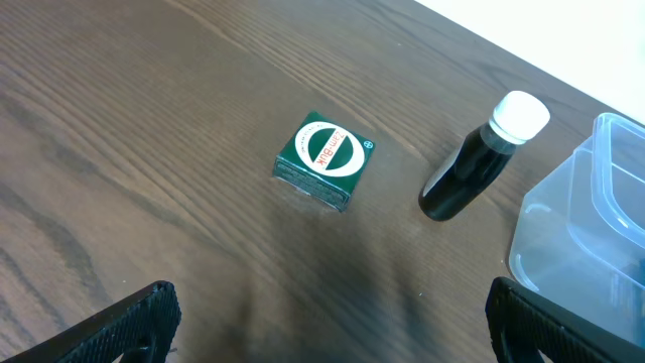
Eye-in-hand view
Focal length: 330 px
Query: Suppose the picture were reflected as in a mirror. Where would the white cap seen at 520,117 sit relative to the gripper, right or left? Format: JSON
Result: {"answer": "left"}
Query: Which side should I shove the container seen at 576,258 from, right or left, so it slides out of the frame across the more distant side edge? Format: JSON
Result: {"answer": "right"}
